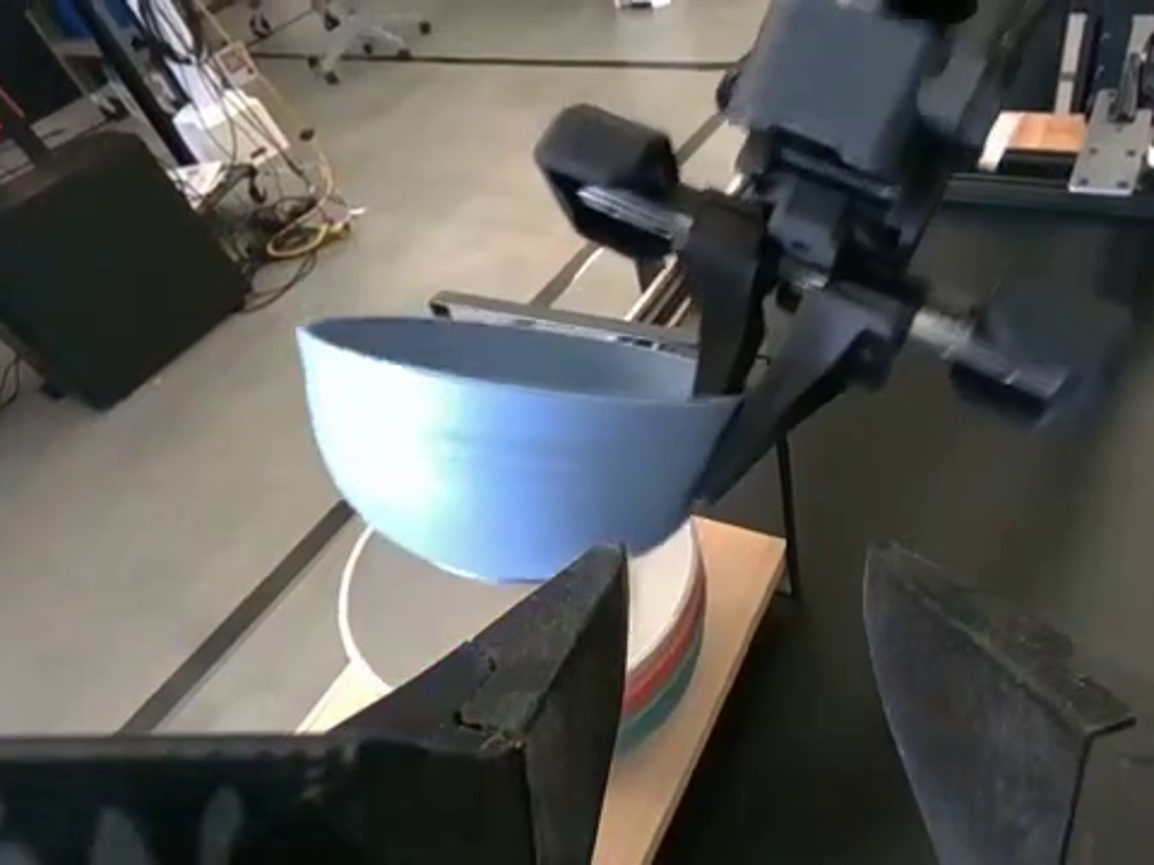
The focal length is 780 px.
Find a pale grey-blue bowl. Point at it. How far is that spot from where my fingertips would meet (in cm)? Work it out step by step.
Where the fingertips would meet: pixel (749, 576), depth ≈ 11.0 cm
Pale grey-blue bowl: pixel (513, 436), depth ≈ 20.5 cm
Ahead = object depth − fingertip depth = 20.5 − 11.0 = 9.5 cm
Right of the fingertips ≈ -5.3 cm
Down from the fingertips ≈ -2.0 cm
Total distance = √(ahead² + right² + down²) = √(9.5² + (-5.3)² + (-2.0)²) = 11.1 cm
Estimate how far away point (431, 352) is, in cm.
29.5
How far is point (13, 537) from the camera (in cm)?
200.3
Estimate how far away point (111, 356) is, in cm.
229.0
